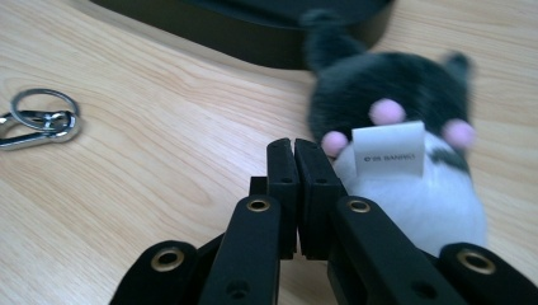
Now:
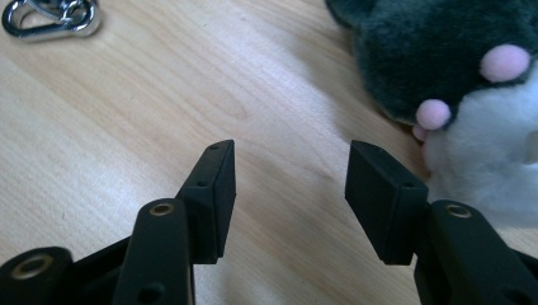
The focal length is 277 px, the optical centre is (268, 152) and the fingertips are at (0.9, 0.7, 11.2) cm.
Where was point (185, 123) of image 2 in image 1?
[151, 214]
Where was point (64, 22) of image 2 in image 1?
[46, 131]
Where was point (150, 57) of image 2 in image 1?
[122, 155]
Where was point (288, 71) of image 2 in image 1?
[249, 159]
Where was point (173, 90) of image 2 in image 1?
[141, 183]
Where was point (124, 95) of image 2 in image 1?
[93, 192]
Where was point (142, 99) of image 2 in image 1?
[110, 194]
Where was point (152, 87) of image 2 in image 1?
[121, 181]
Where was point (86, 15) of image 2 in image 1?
[68, 124]
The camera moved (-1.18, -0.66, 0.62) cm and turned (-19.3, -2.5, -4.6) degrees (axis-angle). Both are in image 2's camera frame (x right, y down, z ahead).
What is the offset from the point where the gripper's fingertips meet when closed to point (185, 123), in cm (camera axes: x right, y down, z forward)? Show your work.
In image 1: (151, 214)
Lens distortion: small, but there's too little parallax to triangulate reliably
Depth ≈ 12.7 cm
Right of the camera = (x - centre x) × depth / focal length = (185 - 268) × 12.7 / 277 = -3.8 cm
Down from the camera = (y - centre y) × depth / focal length = (123 - 152) × 12.7 / 277 = -1.3 cm
Offset = (right, down, depth) - fingertips = (-3.8, -1.3, 12.7) - (0.9, 0.7, 11.2) = (-4.7, -2.0, 1.5) cm
Would the fingertips close on that exact spot? no
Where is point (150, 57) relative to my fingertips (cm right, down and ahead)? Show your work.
In image 1: (122, 155)
Lens distortion: small
With the camera's turn undone = (122, 155) rotated by (19.3, 2.5, 4.6) degrees = (133, 47)
Parallax in x = 133 - 150 = -17 px
Pixels from centre = 133 - 268 = -135 px
Depth = (focal length × move right - pixels from centre × move ahead) / parallax = (277 × (-1.18) - (-135) × 0.62) / (-17) = (-326.86 - (-83.7)) / (-17) = -243.16 / (-17) = 14.3 cm
Right of the camera = (x - centre x) × depth / focal length = (150 - 268) × 14.3 / 277 = -6.1 cm
Down from the camera = (y - centre y) × depth / focal length = (57 - 152) × 14.3 / 277 = -4.9 cm
Offset = (right, down, depth) - fingertips = (-6.1, -4.9, 14.3) - (0.9, 0.7, 11.2) = (-7.0, -5.6, 3.1) cm
Would the fingertips close on that exact spot? no
